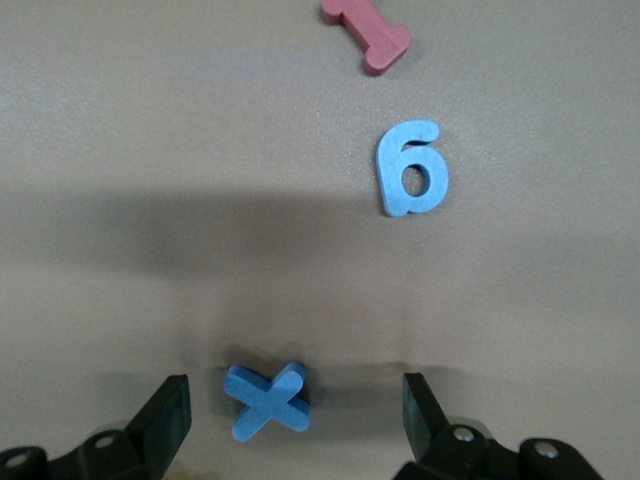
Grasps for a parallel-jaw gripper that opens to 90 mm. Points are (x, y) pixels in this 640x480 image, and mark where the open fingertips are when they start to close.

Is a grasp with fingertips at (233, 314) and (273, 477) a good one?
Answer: Yes

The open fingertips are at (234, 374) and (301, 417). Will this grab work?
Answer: No

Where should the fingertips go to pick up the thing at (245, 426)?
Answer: [[199, 356], [335, 434]]

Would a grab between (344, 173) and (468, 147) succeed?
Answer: Yes

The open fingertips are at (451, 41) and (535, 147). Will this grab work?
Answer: No

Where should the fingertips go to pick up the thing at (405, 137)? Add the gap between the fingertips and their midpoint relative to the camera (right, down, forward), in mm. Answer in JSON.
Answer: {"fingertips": [[345, 179], [469, 159]], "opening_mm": 46, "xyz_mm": [31, -26, 142]}

